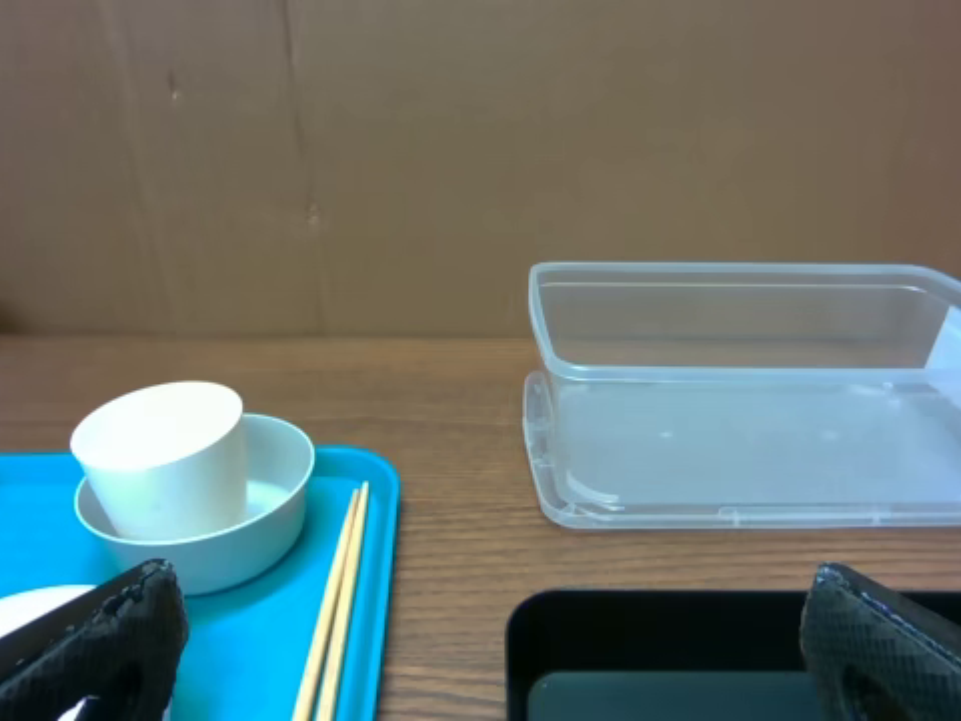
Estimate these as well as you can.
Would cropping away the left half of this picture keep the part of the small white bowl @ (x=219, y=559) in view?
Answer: no
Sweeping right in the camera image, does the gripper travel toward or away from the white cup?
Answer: away from
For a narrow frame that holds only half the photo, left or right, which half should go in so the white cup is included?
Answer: left
